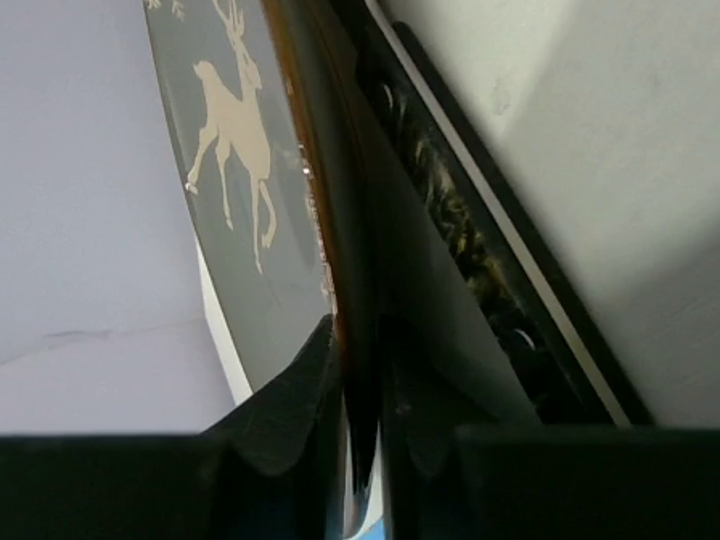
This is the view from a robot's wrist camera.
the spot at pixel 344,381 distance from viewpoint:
4.3 inches
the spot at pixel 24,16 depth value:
15.1 inches
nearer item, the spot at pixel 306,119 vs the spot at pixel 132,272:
the spot at pixel 306,119
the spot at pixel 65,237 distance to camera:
23.0 inches
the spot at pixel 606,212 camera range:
2.8 inches
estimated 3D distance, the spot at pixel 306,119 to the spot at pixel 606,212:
1.8 inches
